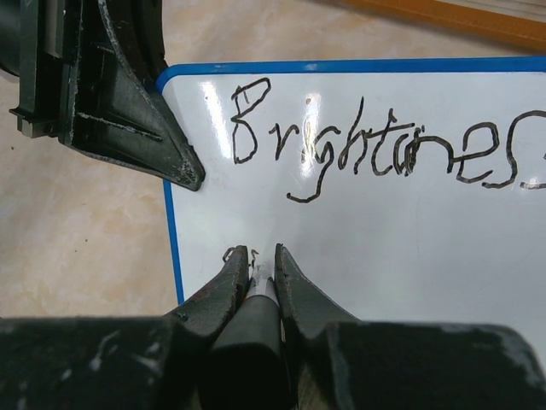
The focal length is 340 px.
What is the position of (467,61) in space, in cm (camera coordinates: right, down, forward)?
(8.3, -6.2, 14.1)

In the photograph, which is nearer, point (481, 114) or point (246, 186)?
point (481, 114)

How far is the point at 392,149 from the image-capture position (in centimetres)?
16.3

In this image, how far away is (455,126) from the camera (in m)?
0.15

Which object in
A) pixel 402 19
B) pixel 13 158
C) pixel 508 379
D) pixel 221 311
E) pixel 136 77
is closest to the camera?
pixel 508 379

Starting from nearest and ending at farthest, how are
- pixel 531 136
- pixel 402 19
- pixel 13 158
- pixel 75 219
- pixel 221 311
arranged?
pixel 221 311, pixel 531 136, pixel 402 19, pixel 75 219, pixel 13 158

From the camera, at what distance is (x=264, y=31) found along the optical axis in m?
0.39

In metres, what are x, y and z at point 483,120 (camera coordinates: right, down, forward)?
(0.093, -0.038, 0.146)

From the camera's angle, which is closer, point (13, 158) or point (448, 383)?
point (448, 383)

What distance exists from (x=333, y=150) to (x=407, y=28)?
0.25m

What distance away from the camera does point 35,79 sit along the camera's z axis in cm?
17.3

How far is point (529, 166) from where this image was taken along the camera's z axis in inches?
5.69

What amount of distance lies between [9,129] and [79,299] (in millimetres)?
289

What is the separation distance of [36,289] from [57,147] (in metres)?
0.18

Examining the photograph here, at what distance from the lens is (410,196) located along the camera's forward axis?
0.17 metres

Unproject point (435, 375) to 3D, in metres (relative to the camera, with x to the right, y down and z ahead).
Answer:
(0.018, 0.018, 0.036)

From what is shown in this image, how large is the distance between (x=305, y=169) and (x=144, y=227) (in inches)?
8.71

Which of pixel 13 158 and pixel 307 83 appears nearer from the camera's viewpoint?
pixel 307 83

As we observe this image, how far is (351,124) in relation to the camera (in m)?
0.17

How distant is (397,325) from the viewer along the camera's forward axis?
3.8 centimetres

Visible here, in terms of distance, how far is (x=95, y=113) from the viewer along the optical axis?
0.649 feet

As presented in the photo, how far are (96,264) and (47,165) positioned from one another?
164mm

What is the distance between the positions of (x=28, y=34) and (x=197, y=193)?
118 mm
